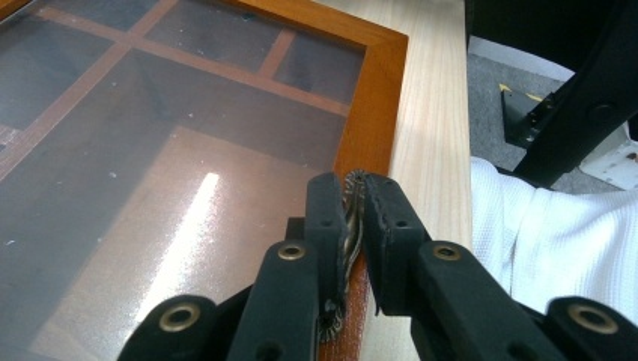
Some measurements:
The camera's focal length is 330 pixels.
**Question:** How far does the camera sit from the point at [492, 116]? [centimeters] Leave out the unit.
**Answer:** 136.2

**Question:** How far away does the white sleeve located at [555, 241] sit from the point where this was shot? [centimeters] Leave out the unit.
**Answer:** 25.8

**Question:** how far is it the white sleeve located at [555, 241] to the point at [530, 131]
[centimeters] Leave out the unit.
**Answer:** 128.9

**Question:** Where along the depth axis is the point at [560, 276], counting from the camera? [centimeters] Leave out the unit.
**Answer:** 24.4

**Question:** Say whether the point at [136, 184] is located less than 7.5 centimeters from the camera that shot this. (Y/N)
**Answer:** N.

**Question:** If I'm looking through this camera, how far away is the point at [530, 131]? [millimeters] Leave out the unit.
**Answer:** 1327

